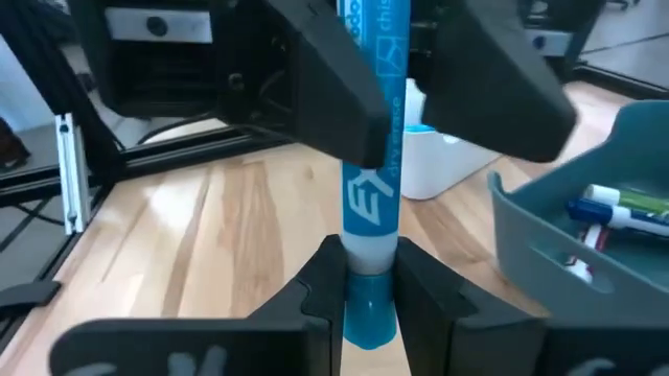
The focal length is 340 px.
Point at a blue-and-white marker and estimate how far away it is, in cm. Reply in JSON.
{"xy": [374, 19], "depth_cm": 7.6}
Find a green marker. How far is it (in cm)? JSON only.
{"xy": [600, 193], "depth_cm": 25.1}
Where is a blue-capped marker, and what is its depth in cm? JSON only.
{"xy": [591, 212], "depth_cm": 25.3}
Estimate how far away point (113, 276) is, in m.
0.320
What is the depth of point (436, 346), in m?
0.066
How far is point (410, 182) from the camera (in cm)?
33.6
